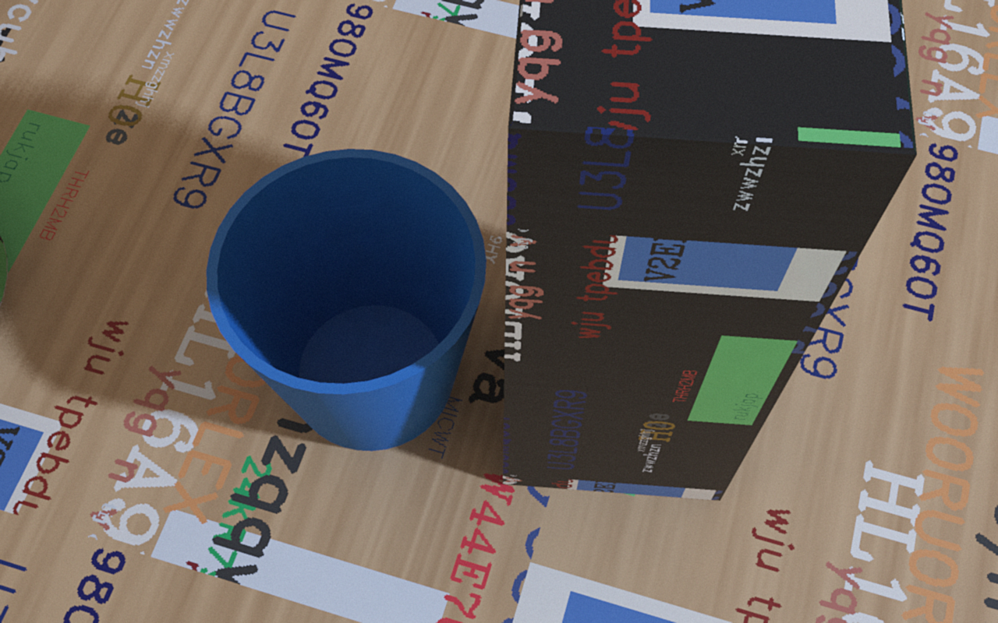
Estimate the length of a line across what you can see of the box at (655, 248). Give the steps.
True size ≈ 7.0 cm
Edges: (506, 246), (861, 251)
Size in the image = √((861 − 506)² + (251 − 246)²) = 355 px
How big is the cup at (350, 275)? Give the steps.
True size ≈ 8.1 cm
Edges: (257, 182), (454, 379)
Size in the image = √((454 − 257)² + (379 − 182)²) = 279 px
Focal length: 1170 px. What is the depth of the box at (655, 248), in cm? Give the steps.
Depth = focal length × true size ÷ size in the image = 1170 × 7.0 ÷ 355 = 23.1 cm
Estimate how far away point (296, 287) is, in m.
0.373
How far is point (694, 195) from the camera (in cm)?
21.4
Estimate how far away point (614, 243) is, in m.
0.232
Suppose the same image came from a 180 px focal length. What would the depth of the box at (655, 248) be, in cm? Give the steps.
Depth = focal length × true size ÷ size in the image = 180 × 7.0 ÷ 355 = 3.5 cm
